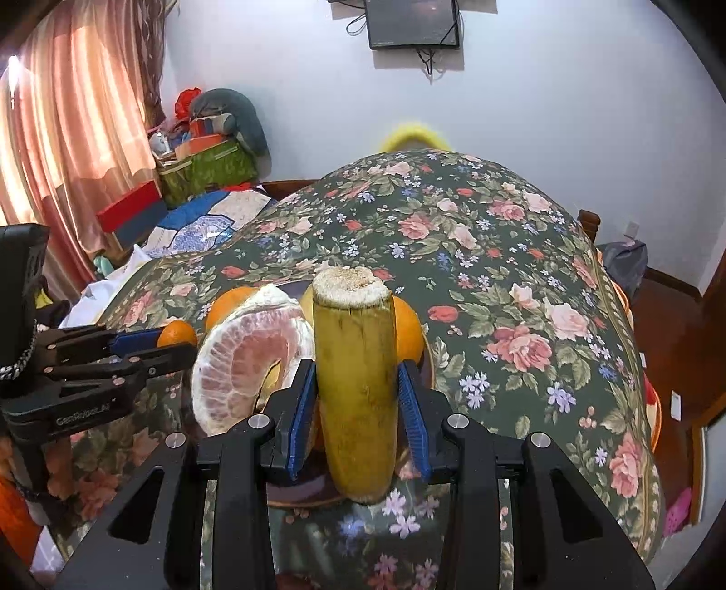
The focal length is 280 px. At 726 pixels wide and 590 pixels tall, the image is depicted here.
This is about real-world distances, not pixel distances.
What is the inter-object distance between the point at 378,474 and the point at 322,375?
0.193ft

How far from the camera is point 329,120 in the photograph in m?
1.245

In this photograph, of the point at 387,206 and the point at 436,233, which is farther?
the point at 387,206

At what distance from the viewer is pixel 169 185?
1.299 metres

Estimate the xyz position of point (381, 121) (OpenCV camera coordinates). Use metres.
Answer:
(0.131, -0.875, 1.170)

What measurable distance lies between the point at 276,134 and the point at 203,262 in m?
1.431

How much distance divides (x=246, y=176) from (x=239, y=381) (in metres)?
1.667

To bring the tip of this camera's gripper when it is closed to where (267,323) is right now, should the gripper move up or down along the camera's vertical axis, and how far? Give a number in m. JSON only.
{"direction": "up", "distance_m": 0.022}

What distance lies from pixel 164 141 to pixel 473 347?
1.986 metres

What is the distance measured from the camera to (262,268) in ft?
1.124

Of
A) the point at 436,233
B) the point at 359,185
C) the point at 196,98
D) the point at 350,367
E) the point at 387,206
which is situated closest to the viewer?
the point at 350,367

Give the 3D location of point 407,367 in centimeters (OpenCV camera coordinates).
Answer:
(2.1, 2.7, 10.9)

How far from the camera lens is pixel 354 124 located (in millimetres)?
1222

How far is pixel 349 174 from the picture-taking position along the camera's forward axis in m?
0.530

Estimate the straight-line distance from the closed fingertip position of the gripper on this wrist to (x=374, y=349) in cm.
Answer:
3.6

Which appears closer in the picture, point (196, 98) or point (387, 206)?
point (387, 206)

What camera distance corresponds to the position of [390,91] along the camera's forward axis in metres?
1.044

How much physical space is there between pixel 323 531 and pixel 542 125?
145.6cm

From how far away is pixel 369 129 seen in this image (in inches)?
47.96

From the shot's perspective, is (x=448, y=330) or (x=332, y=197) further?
(x=332, y=197)

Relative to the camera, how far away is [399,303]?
0.176m

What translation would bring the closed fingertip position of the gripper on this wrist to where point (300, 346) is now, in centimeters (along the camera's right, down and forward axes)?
(-2.8, -1.3, 1.0)

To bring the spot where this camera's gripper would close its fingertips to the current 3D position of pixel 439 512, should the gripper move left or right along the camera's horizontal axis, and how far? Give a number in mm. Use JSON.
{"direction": "right", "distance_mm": 47}

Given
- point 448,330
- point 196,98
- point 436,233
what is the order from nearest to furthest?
point 448,330
point 436,233
point 196,98

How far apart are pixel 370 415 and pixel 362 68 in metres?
1.453

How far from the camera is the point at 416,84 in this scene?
97.3 centimetres

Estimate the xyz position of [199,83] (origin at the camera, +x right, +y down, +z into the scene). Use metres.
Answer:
(-1.045, -1.472, 1.247)
